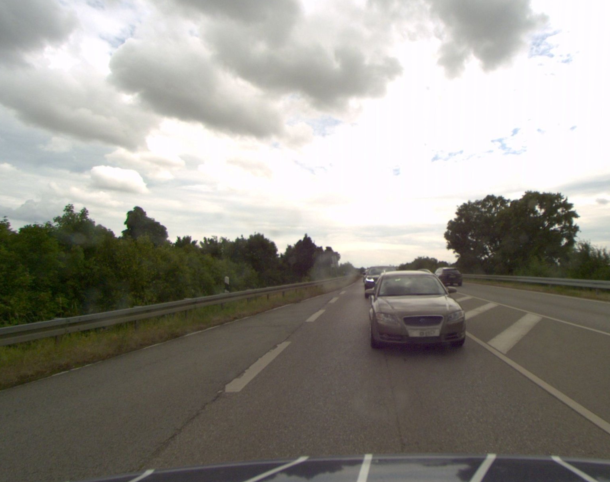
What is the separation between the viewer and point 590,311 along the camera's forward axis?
33.3ft

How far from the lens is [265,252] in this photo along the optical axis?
6147 cm

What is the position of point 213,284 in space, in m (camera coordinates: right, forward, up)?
(-6.99, 30.98, -3.62)

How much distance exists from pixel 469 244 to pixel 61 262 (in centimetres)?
3707

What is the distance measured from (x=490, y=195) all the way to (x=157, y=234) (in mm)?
34428

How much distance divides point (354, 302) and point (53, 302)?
44.3 ft

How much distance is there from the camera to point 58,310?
17.0m

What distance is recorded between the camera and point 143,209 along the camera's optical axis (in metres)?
34.3

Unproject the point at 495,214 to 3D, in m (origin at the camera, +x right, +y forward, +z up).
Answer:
(21.91, 38.78, 3.10)

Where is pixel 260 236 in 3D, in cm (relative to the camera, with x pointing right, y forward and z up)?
(-666, 6303, 61)

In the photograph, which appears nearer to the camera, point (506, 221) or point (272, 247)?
point (506, 221)

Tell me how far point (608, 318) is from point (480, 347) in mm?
5632

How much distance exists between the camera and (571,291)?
54.5ft

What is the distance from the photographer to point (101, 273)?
2037 centimetres

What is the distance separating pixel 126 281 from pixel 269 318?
12.6 metres

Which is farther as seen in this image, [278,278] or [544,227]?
[278,278]

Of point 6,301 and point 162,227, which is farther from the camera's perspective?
point 162,227

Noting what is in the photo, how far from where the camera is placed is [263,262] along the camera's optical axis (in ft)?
199

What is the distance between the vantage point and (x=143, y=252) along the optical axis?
84.4ft

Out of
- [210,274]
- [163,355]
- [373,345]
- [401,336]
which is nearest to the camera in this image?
[401,336]

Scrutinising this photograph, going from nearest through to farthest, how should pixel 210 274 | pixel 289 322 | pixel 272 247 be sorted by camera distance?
pixel 289 322 → pixel 210 274 → pixel 272 247

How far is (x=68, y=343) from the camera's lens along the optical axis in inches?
336

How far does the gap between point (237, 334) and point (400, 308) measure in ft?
17.1
